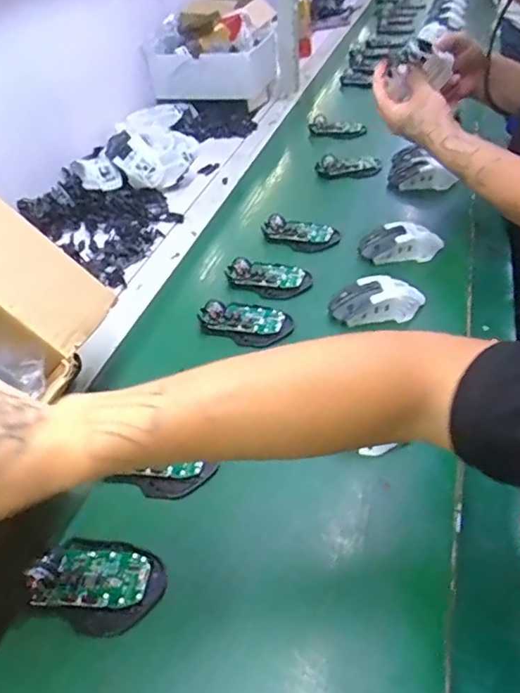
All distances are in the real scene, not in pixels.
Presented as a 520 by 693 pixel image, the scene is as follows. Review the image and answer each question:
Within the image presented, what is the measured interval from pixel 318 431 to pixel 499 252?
55.6 cm

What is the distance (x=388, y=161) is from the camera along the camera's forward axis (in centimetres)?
98.9

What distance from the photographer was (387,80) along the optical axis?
747mm

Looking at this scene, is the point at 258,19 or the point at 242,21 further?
the point at 258,19

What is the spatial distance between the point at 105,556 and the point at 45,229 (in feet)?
2.014

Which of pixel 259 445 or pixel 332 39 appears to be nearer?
pixel 259 445

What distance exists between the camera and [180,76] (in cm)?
121.3

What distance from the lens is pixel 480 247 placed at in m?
0.760

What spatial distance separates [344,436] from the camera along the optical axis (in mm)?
326

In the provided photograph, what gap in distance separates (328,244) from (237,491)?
426 millimetres

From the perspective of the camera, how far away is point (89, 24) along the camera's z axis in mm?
1092

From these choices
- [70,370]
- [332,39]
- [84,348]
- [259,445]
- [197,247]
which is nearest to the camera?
[259,445]

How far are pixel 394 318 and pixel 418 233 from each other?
161 mm

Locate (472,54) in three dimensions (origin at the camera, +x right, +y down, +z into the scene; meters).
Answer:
(0.294, -0.403, 0.771)

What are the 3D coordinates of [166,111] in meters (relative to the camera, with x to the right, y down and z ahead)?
(-0.197, -0.494, 1.180)

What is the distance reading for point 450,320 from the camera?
0.795 metres

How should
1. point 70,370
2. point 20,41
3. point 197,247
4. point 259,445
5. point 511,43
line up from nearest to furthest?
point 259,445
point 70,370
point 197,247
point 20,41
point 511,43

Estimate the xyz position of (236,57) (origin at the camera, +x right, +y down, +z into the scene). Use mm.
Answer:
(-48, -583, 1136)

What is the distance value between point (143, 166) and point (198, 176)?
0.126 m

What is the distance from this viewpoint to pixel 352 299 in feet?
2.140

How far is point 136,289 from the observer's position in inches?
29.84

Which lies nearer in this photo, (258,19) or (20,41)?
(20,41)

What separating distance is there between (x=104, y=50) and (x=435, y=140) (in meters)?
0.749
